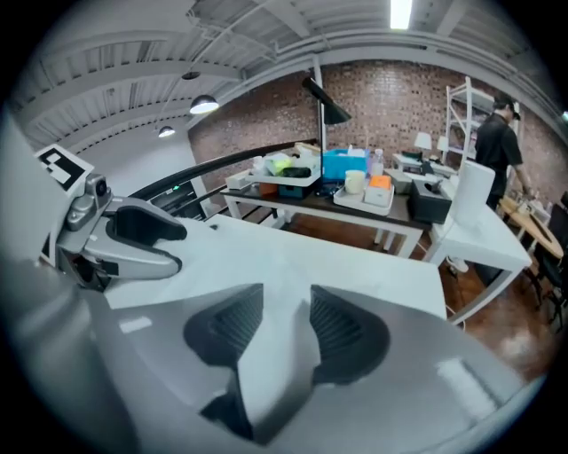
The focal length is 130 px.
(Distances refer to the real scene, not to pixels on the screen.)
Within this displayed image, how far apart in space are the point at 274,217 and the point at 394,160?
199.0cm

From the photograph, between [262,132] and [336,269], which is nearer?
[336,269]

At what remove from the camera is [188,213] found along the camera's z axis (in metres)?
5.355

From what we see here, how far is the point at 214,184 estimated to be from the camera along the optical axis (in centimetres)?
507.9

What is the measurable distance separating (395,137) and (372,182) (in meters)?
2.143

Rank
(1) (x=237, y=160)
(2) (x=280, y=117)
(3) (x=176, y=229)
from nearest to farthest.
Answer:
(3) (x=176, y=229) < (1) (x=237, y=160) < (2) (x=280, y=117)

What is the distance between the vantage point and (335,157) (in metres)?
0.696

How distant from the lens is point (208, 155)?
433.2 centimetres

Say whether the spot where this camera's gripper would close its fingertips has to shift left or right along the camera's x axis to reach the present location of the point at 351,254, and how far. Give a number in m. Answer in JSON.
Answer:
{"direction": "right", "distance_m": 0.164}

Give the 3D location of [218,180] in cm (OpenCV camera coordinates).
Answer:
(-258.5, -156.9, 472.2)

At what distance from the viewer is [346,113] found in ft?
1.548

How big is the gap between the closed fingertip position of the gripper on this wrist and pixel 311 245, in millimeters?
249

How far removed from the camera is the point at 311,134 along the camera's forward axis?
230.5cm

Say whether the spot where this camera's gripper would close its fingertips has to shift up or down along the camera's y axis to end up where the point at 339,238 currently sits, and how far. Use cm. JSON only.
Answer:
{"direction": "down", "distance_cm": 13.5}

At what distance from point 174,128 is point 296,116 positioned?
5.149 m

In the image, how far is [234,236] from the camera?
42.3cm

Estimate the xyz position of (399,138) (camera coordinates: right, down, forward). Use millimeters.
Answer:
(1807, -1308, 1528)

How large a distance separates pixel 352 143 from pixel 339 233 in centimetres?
168.4

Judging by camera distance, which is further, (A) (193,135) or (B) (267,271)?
(A) (193,135)

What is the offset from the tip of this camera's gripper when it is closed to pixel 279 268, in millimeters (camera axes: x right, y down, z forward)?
(-8, 55, 189)

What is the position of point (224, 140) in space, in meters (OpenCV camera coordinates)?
(-1.865, -2.472, 3.528)

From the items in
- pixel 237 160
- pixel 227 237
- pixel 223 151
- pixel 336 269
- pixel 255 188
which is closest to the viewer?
pixel 336 269

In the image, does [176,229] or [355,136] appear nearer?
[176,229]

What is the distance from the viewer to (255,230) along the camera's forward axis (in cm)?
43.3

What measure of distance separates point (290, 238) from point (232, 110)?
414.8 cm

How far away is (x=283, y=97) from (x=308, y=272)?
320.1 centimetres

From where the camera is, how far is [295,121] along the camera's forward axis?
230.9 cm
